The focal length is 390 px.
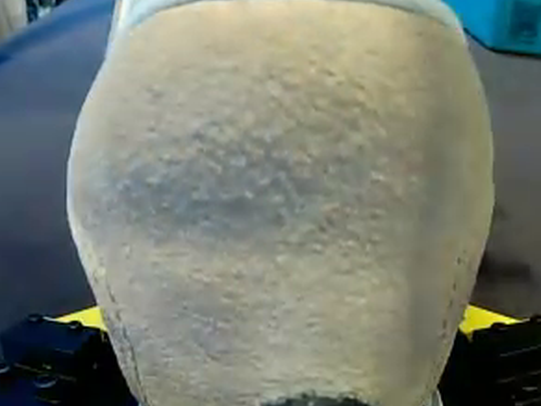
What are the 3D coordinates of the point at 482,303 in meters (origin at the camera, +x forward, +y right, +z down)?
(0.138, 0.084, 0.043)

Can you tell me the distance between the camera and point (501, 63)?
1.055ft

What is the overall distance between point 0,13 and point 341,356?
907 millimetres

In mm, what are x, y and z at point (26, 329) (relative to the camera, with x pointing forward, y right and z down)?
(73, -55, 30)

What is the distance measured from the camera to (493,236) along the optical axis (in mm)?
163

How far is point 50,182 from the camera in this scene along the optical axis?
0.660ft

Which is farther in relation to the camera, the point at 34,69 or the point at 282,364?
the point at 34,69

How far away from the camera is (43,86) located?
0.999ft

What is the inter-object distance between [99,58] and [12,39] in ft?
0.813

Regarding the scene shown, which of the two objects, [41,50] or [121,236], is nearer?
[121,236]

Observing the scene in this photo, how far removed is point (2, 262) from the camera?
6.16 inches

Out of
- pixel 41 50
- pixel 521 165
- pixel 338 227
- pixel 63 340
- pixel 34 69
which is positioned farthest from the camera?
pixel 41 50

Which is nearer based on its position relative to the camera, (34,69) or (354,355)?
(354,355)

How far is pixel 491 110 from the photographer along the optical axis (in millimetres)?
252

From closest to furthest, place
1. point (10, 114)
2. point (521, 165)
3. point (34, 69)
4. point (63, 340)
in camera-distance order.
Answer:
point (63, 340) < point (521, 165) < point (10, 114) < point (34, 69)

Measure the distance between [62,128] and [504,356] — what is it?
27.8 centimetres

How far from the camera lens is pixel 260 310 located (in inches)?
2.13

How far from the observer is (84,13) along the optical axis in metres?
0.507

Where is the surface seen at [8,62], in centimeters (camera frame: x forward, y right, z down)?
(36.9, -31.9, -15.7)

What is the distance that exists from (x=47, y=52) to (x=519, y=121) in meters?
0.482

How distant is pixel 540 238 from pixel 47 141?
0.983 feet

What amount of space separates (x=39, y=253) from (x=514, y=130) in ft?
0.973

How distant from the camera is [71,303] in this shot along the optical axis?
14.3cm
